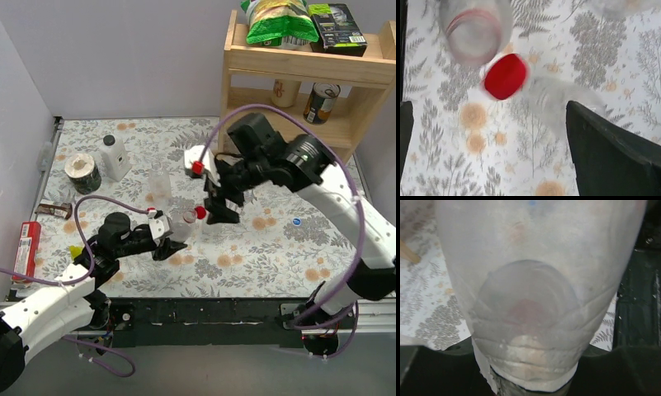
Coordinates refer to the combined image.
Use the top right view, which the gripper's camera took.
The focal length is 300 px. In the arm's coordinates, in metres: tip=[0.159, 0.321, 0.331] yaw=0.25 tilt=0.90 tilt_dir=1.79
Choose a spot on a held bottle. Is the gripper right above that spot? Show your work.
Held bottle: pixel (473, 24)
Going straight down, the gripper lands at: (482, 88)
Error right in the image ≈ -0.008 m
Error up in the image ≈ 0.045 m
Image right, in the arm's axes = (cos(yaw), sin(yaw)) = (cos(0.25), sin(0.25)) = (0.969, 0.247)
Image up, in the arm's axes = (-sin(yaw), cos(yaw)) = (-0.247, 0.969)
Move = error right · image right + error up · image up = -0.008 · (0.969, 0.247) + 0.045 · (-0.247, 0.969) = (-0.019, 0.042) m
Goal = tip + move = (0.159, 0.321) + (-0.019, 0.042) = (0.140, 0.363) m
Distance to move = √((-0.019)² + 0.042²) = 0.046 m
Lined up (within 0.02 m)? 0.046 ≥ 0.02, so no
